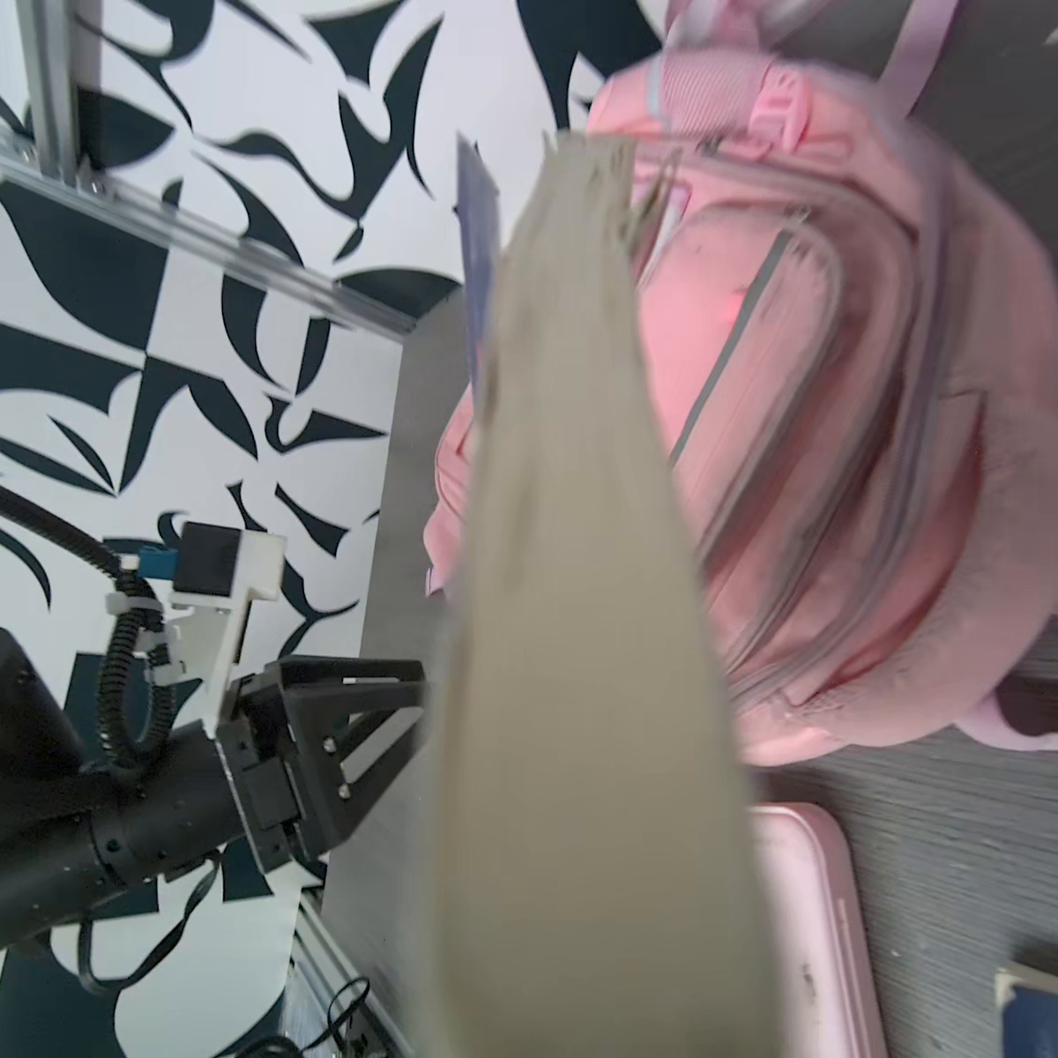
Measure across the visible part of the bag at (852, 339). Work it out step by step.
Real size ≈ 30.7 cm
Edges: (788, 62), (943, 725)
Apparent size = √((943 - 788)² + (725 - 62)²) = 681 px
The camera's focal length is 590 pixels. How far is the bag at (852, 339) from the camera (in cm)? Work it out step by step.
Depth = focal length · real size / apparent size = 590 · 30.7 / 681 = 26.6 cm
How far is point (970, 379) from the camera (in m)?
0.21
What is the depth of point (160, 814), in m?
0.25
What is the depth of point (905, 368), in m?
0.23
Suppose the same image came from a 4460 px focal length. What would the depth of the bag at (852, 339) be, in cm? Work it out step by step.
Depth = focal length · real size / apparent size = 4460 · 30.7 / 681 = 201.1 cm
